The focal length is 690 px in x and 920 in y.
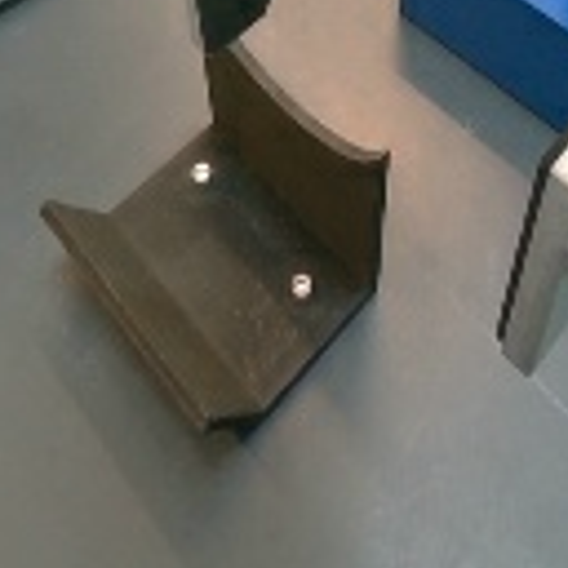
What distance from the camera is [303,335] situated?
1.073 feet

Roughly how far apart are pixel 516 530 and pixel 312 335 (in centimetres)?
11.2

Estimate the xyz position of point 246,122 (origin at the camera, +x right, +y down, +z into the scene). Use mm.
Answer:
(-19, -62, 353)

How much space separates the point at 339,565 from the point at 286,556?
0.022 m

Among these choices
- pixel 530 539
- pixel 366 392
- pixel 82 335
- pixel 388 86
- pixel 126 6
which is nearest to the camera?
pixel 530 539

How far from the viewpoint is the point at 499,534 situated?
0.287 meters

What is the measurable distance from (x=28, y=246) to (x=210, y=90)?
0.112 meters

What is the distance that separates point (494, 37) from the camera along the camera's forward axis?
385mm

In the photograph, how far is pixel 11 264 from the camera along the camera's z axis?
0.362m

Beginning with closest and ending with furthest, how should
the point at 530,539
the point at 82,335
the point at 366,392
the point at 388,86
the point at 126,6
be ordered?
the point at 530,539, the point at 366,392, the point at 82,335, the point at 388,86, the point at 126,6

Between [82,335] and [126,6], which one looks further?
[126,6]

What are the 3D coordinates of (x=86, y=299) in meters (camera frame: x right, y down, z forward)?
(-0.097, 0.006, 0.350)

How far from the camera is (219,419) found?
0.283 metres

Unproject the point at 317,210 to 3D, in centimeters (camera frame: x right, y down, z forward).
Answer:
(1.7, -2.7, 33.8)

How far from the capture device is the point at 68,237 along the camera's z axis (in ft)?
1.045

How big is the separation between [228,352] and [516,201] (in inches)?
6.51

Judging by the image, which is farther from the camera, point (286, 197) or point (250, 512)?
point (286, 197)

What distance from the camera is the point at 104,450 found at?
0.314 meters

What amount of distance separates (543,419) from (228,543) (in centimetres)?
14.7

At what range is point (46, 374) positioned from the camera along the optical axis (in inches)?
13.11

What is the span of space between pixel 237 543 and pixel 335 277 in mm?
107

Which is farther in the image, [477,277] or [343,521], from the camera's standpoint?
[477,277]

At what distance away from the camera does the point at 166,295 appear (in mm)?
337
